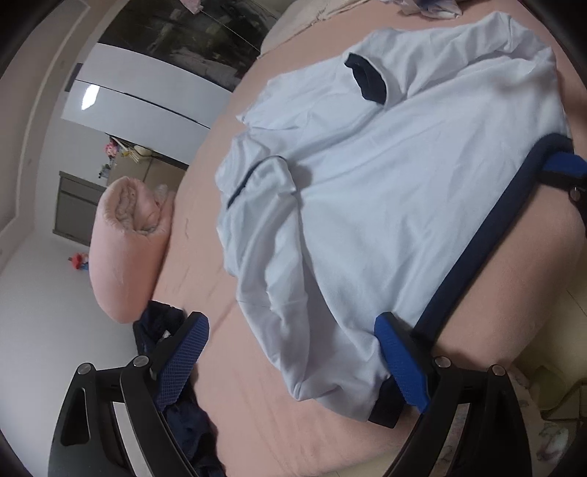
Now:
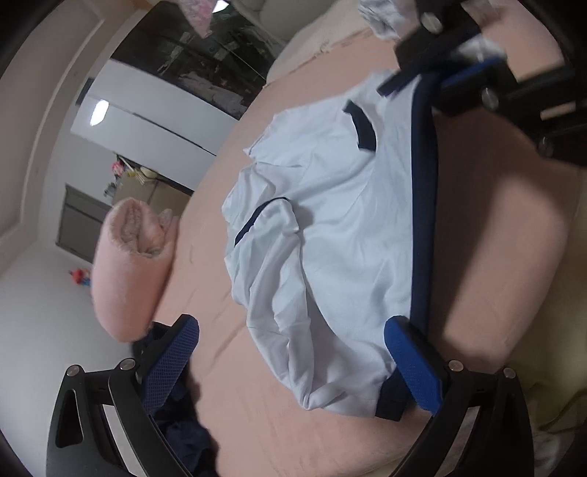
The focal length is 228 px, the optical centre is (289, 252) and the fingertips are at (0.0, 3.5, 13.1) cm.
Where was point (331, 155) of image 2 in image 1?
[330, 113]
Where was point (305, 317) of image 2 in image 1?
[301, 292]
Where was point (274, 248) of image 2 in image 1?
[268, 211]
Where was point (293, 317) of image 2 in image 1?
[287, 293]
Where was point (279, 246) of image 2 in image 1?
[274, 208]
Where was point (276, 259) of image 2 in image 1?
[271, 222]
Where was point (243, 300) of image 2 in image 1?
[235, 271]
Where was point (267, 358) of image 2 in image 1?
[259, 338]
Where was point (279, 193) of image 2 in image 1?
[274, 154]
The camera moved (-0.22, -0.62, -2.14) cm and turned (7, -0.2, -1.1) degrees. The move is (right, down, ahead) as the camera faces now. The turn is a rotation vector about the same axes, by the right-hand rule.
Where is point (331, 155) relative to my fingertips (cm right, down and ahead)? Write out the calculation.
Match in image 1: (330, 113)
Lens distortion: too large to triangulate
Depth by eye: about 21.1 cm
Right of the camera: about 4.2 cm
Down from the camera: about -9.8 cm
From the fingertips = (right, down, depth) - fingertips = (4.2, -9.8, 21.1) - (0.0, 3.5, 13.1) = (4.2, -13.3, 8.0) cm
Between the fingers? no
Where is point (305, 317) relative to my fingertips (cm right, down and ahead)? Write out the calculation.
Match in image 1: (301, 292)
Lens distortion: small
With the camera's turn undone = (301, 292) rotated by (-7, 0.2, 1.1) degrees = (301, 322)
Disparity in y = 322 - 317 = 5 px, too small to triangulate
Depth by eye: about 14.0 cm
Right of the camera = (x - centre x) * depth / focal length = (305 - 289) * 14.0 / 228 = 1.0 cm
Down from the camera = (y - centre y) * depth / focal length = (317 - 252) * 14.0 / 228 = 4.0 cm
From the fingertips = (right, down, depth) - fingertips = (1.0, 4.0, 14.0) - (0.0, 3.5, 13.1) = (1.0, 0.5, 0.9) cm
Between the fingers? maybe
